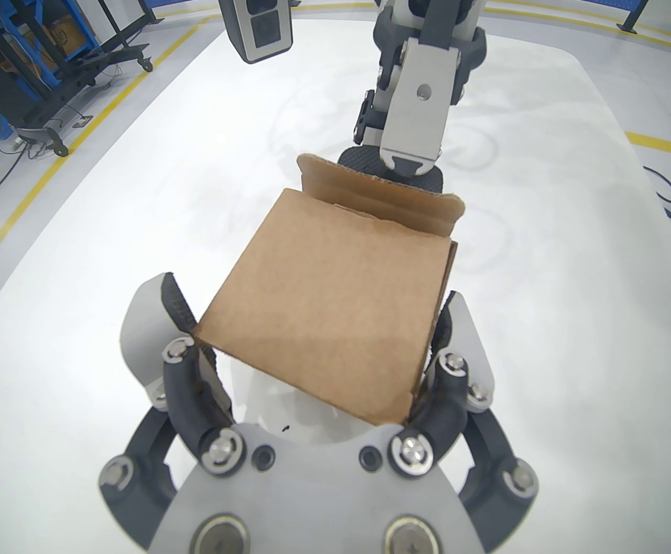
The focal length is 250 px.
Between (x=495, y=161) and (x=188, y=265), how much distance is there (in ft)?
0.98

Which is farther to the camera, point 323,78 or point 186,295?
point 323,78

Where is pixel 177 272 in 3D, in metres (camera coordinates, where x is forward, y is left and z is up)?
(0.199, 0.115, 0.008)

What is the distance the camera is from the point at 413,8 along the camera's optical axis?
0.09 metres

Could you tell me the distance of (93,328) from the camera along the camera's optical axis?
0.18 m

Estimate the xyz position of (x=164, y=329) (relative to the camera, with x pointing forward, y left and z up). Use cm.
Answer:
(8.6, 5.5, -1.7)

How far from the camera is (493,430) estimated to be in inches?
2.90

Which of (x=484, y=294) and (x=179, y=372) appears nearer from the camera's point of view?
(x=179, y=372)

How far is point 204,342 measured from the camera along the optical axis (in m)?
0.09

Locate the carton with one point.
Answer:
[336,305]

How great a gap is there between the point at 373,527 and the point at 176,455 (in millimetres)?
143

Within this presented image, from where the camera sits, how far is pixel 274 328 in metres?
0.09

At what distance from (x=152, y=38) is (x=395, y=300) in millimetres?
3534

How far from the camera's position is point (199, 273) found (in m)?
0.20

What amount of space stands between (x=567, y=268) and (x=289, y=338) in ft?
0.73

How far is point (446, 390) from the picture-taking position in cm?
7.5

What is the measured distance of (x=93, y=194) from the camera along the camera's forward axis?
0.25 metres

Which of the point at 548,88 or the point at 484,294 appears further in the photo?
the point at 548,88
